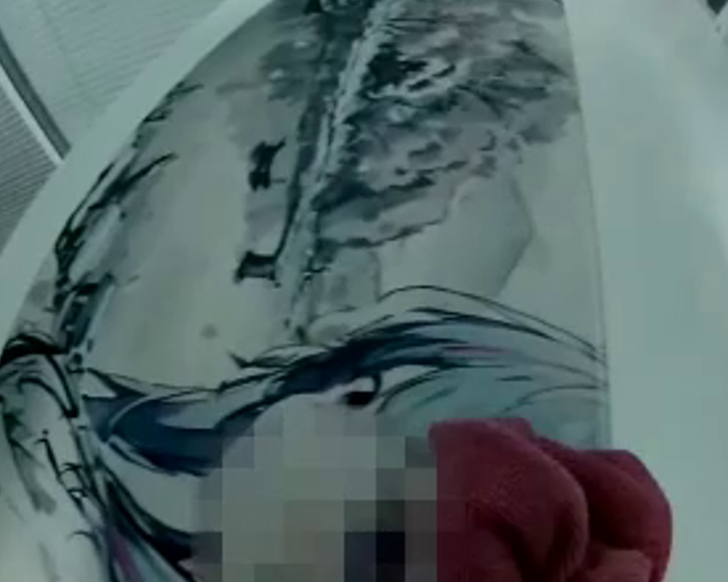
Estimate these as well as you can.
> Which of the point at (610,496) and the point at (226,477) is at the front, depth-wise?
the point at (610,496)
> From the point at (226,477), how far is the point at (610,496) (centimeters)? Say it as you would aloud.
thirteen centimetres
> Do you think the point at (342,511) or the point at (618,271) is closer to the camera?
the point at (342,511)
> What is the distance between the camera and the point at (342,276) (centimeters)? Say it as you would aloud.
eighteen centimetres
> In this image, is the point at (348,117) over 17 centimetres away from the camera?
yes
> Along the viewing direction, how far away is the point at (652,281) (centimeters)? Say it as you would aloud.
fifteen centimetres
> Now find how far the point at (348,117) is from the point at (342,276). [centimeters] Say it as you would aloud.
twelve centimetres
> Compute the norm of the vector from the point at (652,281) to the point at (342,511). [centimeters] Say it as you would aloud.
sixteen centimetres
